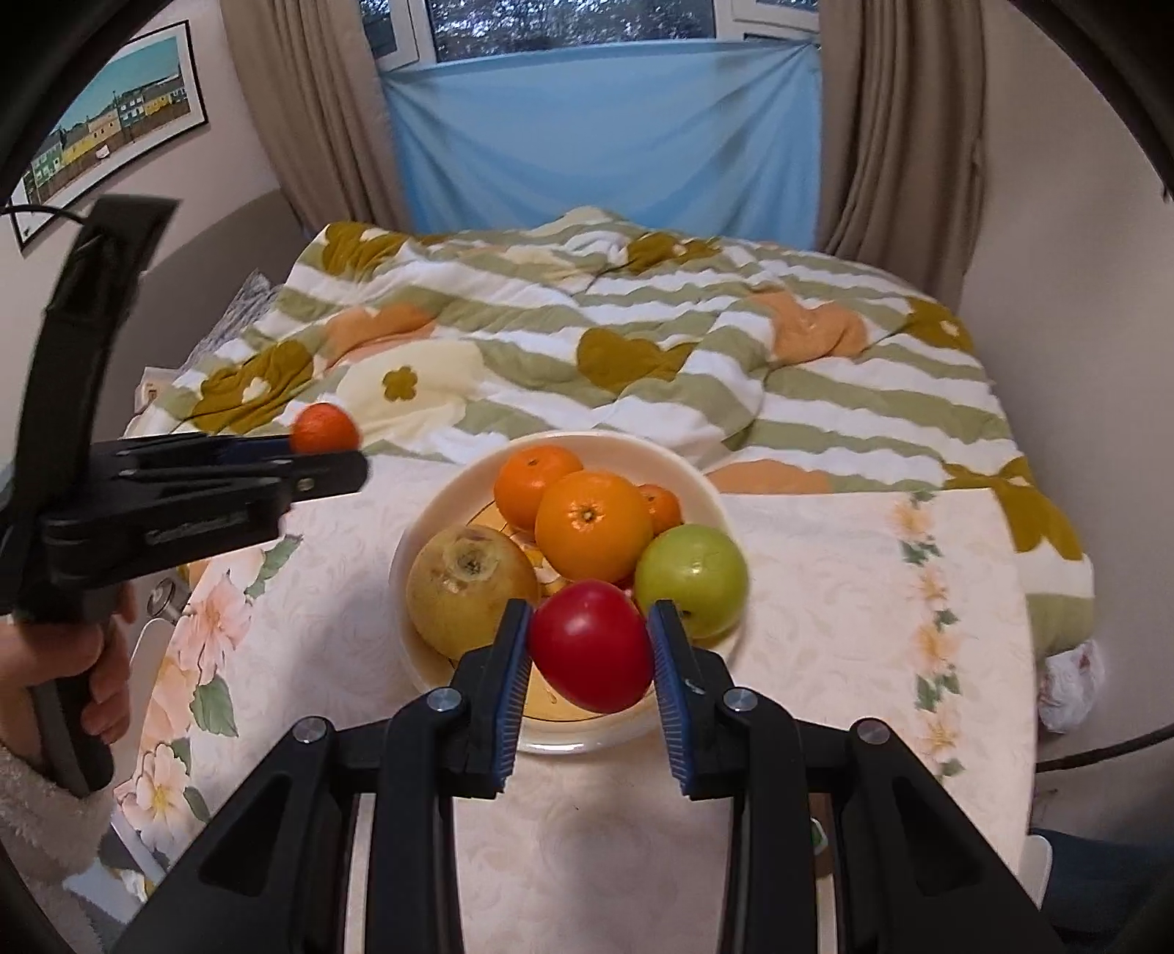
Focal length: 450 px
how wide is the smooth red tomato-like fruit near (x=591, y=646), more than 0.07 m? no
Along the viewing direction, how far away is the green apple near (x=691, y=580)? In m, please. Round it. around 0.19 m
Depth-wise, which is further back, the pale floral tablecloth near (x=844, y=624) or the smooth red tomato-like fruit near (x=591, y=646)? the pale floral tablecloth
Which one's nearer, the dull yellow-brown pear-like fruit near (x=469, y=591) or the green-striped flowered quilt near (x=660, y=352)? the dull yellow-brown pear-like fruit
